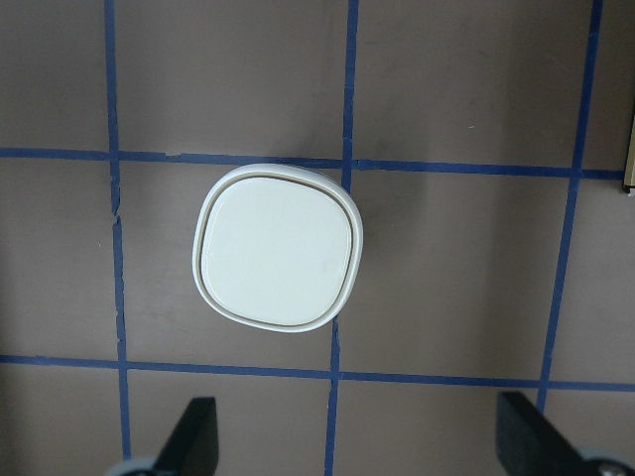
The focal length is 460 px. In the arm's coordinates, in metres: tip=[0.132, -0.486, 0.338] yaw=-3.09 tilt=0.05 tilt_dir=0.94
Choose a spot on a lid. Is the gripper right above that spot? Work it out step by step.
Lid: at (276, 255)
Going straight down, the gripper lands at: (344, 277)
Error right in the picture ≈ -0.053 m
Error up in the picture ≈ 0.019 m
Picture right, in the arm's axes = (cos(yaw), sin(yaw)) = (cos(-3.09), sin(-3.09)) = (-0.999, -0.052)
Picture up, in the arm's axes = (-sin(yaw), cos(yaw)) = (0.052, -0.999)
Move = error right * picture right + error up * picture up = -0.053 * (-0.999, -0.052) + 0.019 * (0.052, -0.999) = (0.054, -0.016) m
Target = tip + move = (0.132, -0.486) + (0.054, -0.016) = (0.186, -0.502) m
Length of the move = sqrt(0.054^2 + (-0.016)^2) = 0.056 m
Lined up (within 0.02 m)? 0.056 >= 0.02, so no
